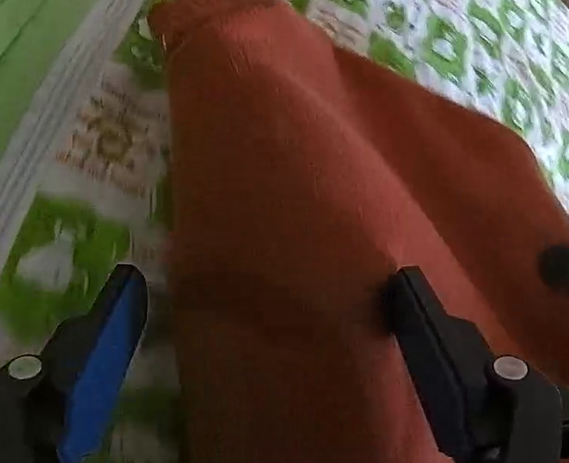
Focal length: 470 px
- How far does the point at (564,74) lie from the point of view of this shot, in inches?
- 14.7 inches
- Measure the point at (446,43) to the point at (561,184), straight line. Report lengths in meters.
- 0.153 meters
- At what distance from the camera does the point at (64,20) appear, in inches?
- 5.7 inches
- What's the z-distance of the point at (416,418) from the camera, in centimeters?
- 11.7 centimeters
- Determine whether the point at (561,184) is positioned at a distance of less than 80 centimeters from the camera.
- Yes
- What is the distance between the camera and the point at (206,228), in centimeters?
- 12.6 centimeters
